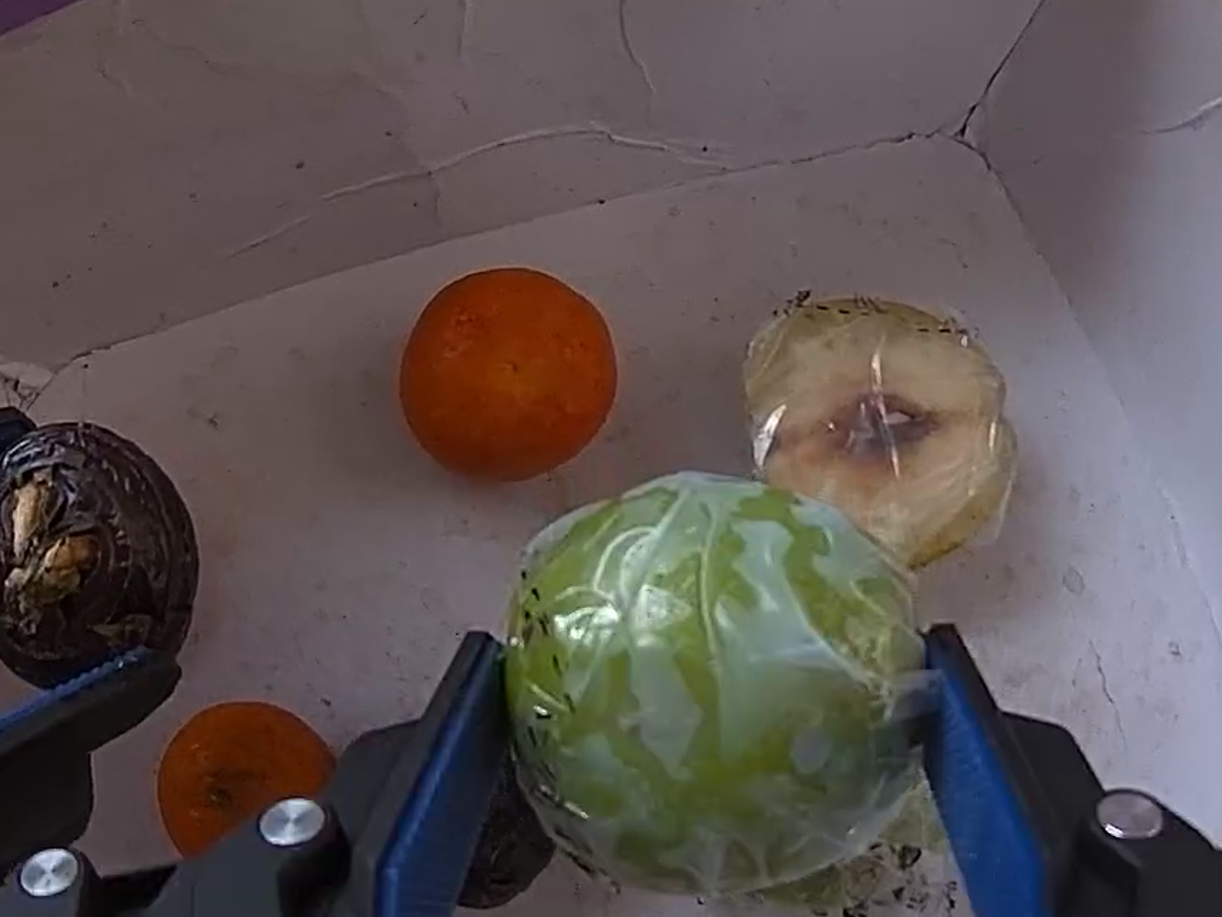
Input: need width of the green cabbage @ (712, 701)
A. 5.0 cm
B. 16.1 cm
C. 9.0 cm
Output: A. 5.0 cm
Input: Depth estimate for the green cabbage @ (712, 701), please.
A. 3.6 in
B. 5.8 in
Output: A. 3.6 in
